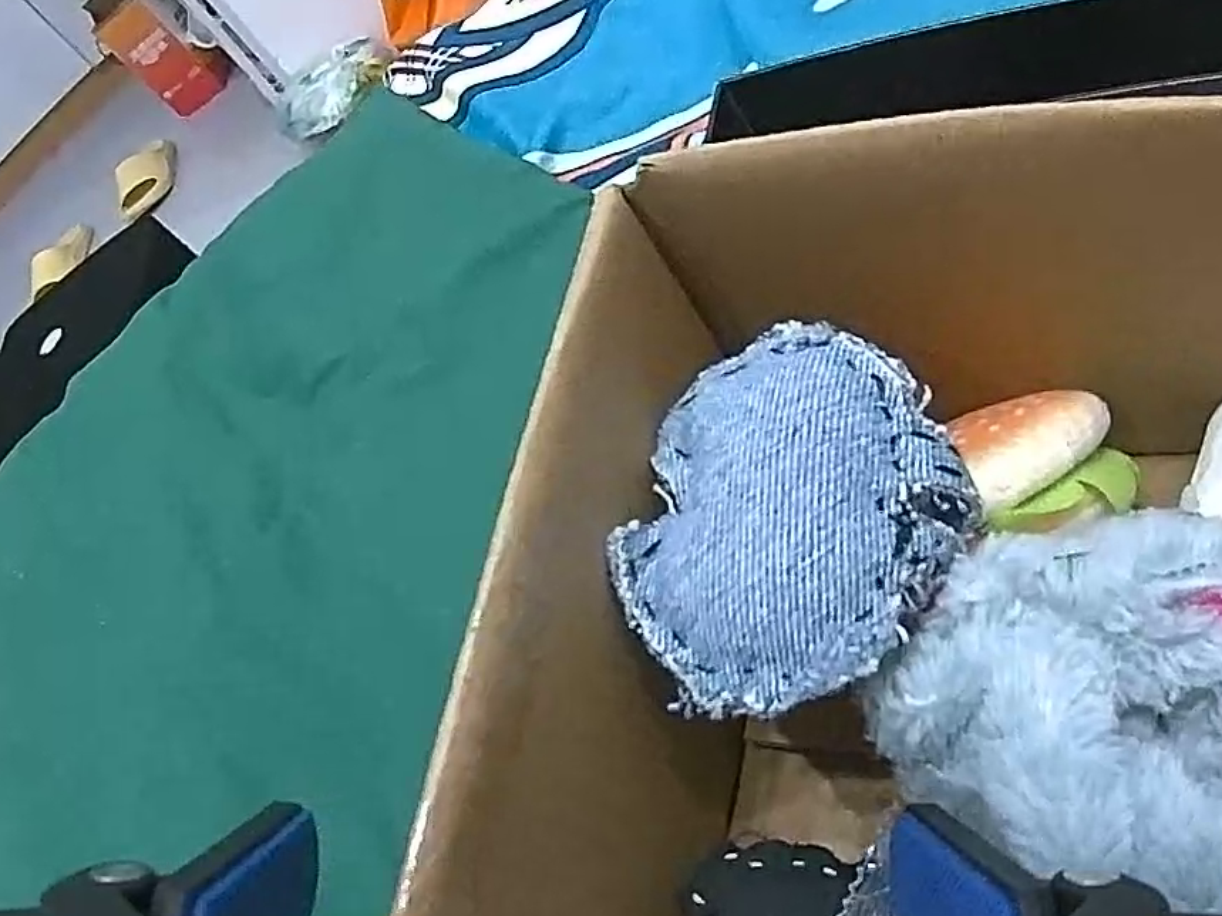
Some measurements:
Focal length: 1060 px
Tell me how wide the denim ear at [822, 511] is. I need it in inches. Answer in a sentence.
From the image, the width of the denim ear at [822, 511] is estimated at 2.2in.

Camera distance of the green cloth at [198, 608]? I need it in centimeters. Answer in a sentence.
Seen from the camera, the green cloth at [198, 608] lies at a depth of 34.4cm.

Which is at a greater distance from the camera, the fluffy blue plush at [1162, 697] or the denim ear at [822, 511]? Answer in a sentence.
From the camera's viewpoint, the farther of the fluffy blue plush at [1162, 697] and the denim ear at [822, 511] is the denim ear.

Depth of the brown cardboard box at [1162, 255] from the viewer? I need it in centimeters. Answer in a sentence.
The distance between the lens and the brown cardboard box at [1162, 255] is 15.0cm.

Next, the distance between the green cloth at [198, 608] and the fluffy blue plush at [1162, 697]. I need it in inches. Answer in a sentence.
The green cloth at [198, 608] and the fluffy blue plush at [1162, 697] are 12.0in apart.

